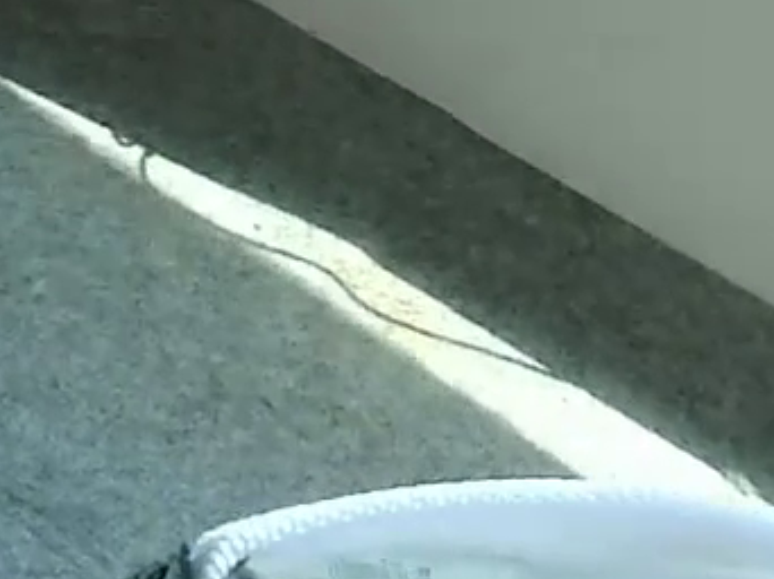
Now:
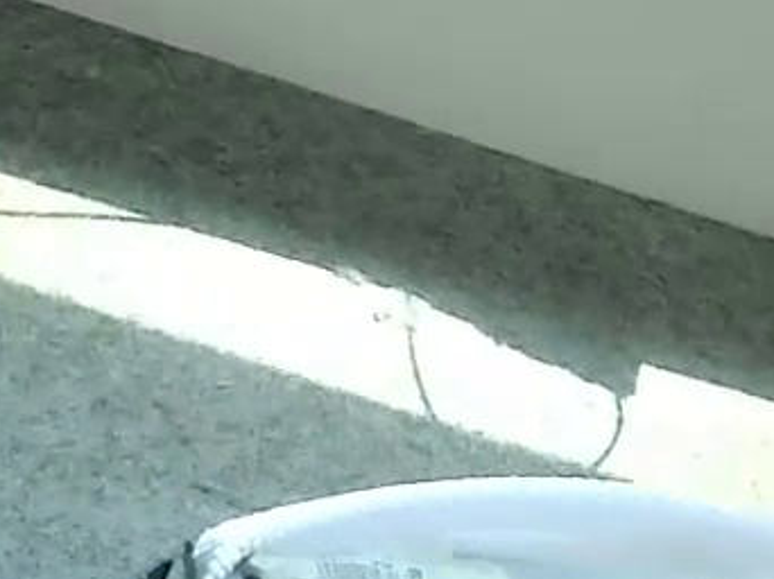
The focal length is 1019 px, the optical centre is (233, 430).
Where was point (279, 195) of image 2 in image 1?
[684, 381]
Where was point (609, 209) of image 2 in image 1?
out of view
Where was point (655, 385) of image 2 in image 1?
out of view
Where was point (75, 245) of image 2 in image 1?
[477, 378]
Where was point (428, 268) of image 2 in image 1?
out of view
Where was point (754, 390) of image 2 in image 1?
out of view
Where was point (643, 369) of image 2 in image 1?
out of view
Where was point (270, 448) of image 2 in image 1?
out of view
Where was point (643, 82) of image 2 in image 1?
out of view
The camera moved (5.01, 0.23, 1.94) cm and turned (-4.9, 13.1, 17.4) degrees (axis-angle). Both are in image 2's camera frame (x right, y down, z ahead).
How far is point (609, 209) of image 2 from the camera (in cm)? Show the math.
In image 1: out of view, so can't triangulate
Depth by eye ≈ 50.7 cm
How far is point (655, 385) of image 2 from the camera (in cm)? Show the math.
In image 1: out of view, so can't triangulate
Depth by eye ≈ 44.9 cm
